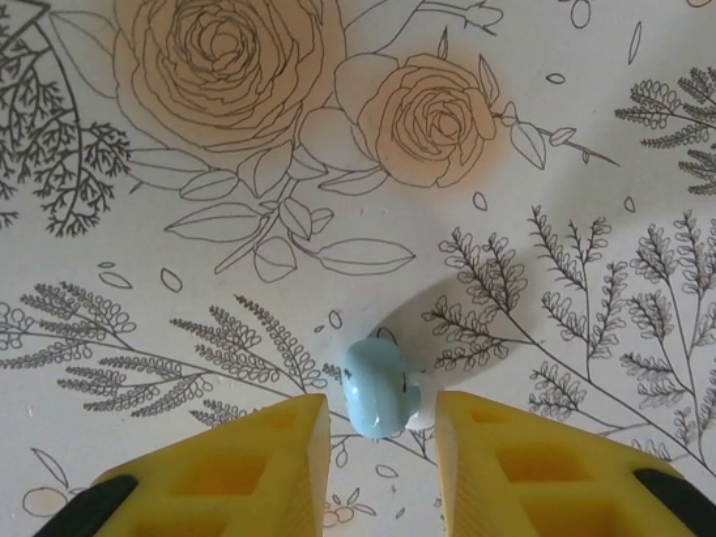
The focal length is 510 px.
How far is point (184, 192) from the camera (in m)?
0.097
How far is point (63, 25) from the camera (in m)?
0.085
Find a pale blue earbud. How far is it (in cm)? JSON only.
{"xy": [380, 396], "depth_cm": 10.3}
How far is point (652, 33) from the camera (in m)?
0.108
